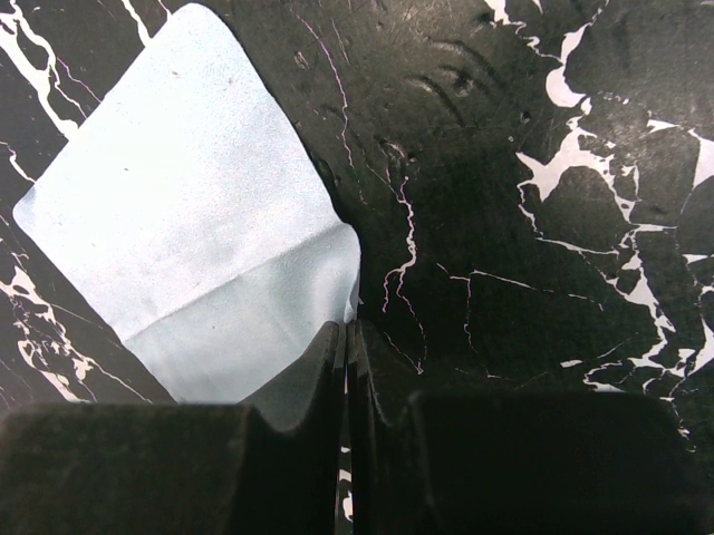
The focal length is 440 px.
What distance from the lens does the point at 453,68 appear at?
109mm

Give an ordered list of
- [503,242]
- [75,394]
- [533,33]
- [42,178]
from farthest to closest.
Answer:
[75,394] → [42,178] → [503,242] → [533,33]

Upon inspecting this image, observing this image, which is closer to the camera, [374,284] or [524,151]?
[524,151]

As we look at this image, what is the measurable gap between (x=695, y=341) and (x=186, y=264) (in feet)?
0.560

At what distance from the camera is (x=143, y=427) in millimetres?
34

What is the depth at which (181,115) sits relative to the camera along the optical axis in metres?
0.140

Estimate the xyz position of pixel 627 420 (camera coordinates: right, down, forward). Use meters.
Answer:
(0.021, 0.012, 0.035)

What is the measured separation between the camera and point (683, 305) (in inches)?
4.69

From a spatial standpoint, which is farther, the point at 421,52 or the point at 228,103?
the point at 228,103

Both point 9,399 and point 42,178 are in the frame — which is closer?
point 42,178

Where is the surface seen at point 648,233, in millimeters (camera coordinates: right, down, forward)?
(76, -10, 113)

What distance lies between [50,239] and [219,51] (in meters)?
0.124

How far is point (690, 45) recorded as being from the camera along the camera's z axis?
93 millimetres

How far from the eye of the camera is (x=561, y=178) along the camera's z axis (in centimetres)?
11.4

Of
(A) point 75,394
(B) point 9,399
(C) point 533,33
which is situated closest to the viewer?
(C) point 533,33

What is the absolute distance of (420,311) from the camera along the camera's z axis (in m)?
0.147

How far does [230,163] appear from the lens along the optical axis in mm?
143

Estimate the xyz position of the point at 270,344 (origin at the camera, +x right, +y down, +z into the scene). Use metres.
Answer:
(-0.035, 0.030, 0.177)

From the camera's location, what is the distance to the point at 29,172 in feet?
0.573

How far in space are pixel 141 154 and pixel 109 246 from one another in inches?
1.94

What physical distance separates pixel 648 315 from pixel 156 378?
0.207 metres

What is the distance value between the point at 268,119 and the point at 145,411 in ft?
0.368
